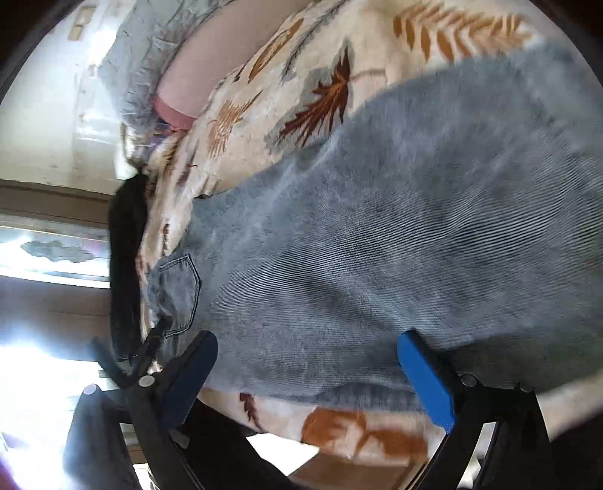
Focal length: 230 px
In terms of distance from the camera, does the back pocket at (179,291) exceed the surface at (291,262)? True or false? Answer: true
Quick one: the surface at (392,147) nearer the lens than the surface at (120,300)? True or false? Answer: true
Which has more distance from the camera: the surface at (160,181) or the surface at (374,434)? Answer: surface at (160,181)
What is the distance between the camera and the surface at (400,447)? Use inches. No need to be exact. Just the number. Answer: 4
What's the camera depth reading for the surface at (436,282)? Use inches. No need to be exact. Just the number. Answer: 3
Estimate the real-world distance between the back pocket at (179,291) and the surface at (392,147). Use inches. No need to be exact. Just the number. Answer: 11
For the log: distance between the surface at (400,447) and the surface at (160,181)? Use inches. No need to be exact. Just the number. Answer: 29
